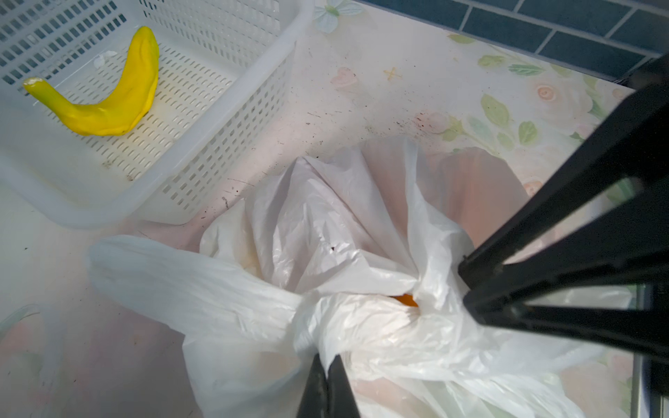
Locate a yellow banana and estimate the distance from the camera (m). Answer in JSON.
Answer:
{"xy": [129, 101], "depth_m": 0.276}

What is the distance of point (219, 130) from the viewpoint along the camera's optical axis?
18.4 cm

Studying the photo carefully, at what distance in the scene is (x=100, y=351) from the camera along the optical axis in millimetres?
219

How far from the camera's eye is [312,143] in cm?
29.2

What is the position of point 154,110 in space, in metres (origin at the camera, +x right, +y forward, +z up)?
(-0.221, 0.303, 0.142)

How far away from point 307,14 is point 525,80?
31.3cm

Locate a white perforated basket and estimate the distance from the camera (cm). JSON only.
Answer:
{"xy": [253, 108], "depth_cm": 21.4}

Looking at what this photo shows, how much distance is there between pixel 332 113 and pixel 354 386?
0.286 meters

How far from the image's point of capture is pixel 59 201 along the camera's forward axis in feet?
0.500

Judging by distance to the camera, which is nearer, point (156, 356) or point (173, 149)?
point (173, 149)

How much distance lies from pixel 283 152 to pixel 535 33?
1.427ft

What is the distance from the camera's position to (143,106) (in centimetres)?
28.9

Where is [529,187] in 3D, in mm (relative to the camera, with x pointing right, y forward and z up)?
(235, 270, 44)

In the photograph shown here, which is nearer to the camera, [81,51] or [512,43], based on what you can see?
[81,51]

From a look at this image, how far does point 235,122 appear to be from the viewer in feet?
0.652

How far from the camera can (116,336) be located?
0.223 meters

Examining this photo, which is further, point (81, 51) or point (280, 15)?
point (81, 51)

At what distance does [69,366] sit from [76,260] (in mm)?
98

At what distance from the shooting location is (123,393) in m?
0.208
